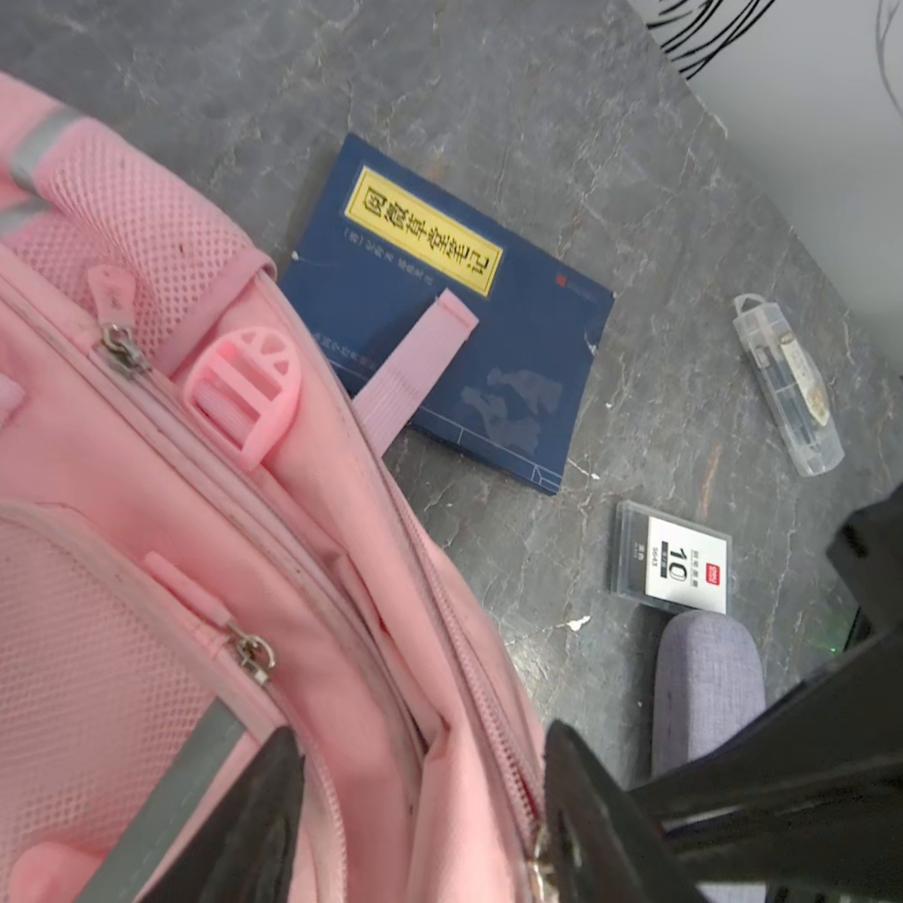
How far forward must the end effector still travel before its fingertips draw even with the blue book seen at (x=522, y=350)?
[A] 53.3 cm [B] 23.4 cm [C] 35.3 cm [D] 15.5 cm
[B]
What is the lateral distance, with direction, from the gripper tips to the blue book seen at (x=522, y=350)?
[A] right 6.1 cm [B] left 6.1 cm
[A]
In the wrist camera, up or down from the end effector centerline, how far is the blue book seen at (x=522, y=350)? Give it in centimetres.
up 0.8 cm
